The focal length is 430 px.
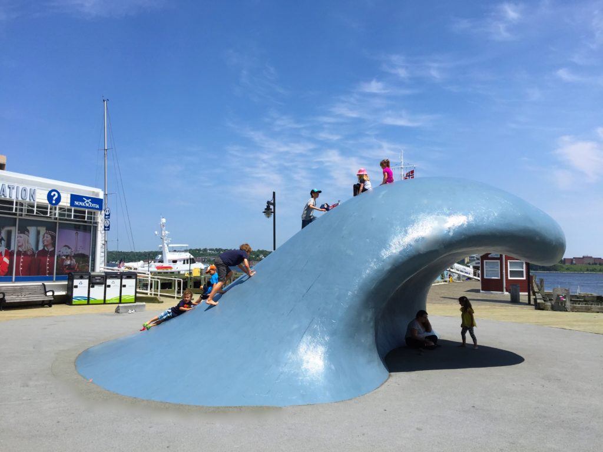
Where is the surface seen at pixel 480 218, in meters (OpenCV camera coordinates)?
(2.92, -0.12, 6.98)

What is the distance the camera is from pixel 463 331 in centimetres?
970

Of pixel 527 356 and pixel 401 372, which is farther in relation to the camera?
pixel 527 356

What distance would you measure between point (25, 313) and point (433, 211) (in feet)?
51.6

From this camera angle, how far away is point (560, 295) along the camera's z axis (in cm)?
1933

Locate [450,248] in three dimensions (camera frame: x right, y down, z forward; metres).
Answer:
(2.40, 0.36, 6.91)

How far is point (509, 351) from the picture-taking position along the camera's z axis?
31.2 ft

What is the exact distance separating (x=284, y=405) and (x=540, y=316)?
14.7m

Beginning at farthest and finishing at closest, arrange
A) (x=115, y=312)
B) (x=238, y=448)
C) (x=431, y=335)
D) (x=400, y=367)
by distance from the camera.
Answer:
1. (x=115, y=312)
2. (x=431, y=335)
3. (x=400, y=367)
4. (x=238, y=448)

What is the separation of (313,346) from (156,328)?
4.08 m

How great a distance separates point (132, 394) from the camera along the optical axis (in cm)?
604

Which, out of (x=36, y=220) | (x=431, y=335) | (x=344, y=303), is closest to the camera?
(x=344, y=303)

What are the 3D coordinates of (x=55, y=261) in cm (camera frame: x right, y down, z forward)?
(-1181, 168, 2055)

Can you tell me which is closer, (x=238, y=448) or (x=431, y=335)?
(x=238, y=448)

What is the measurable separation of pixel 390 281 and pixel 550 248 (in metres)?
3.21

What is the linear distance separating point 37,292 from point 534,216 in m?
19.0

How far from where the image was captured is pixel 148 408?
17.9ft

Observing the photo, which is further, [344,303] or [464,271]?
[464,271]

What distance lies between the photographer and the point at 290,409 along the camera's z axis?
5359 millimetres

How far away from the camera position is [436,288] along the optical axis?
38.7 metres

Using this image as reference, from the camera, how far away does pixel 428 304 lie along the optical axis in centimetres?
2233

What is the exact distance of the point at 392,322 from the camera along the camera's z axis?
1030 centimetres

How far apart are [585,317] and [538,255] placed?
35.9 ft
